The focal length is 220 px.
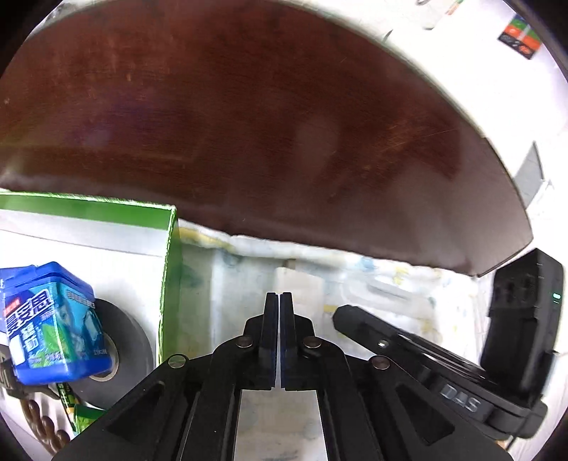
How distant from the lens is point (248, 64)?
0.208 feet

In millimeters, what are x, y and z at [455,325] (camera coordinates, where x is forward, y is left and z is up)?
(247, -273, -130)

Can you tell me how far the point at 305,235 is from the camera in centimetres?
18.6

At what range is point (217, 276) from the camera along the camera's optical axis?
0.538 feet

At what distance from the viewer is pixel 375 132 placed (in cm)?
9.5

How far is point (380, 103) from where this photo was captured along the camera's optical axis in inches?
3.11

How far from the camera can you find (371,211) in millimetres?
159

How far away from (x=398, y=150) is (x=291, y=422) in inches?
8.21

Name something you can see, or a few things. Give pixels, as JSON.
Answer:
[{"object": "blue gum container", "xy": [53, 326]}, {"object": "black tape roll", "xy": [127, 340]}]

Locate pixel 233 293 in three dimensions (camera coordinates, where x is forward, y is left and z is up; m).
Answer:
(0.165, 0.038, -0.039)

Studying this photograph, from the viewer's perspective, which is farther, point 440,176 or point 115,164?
point 440,176

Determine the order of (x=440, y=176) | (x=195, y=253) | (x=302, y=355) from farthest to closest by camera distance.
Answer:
(x=195, y=253), (x=440, y=176), (x=302, y=355)

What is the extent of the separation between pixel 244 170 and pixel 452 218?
0.196 metres

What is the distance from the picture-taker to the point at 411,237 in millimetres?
197

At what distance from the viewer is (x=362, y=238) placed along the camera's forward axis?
0.196 metres

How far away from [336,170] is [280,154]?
35 millimetres

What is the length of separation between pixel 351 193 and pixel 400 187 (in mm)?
36

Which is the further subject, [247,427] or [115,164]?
[247,427]
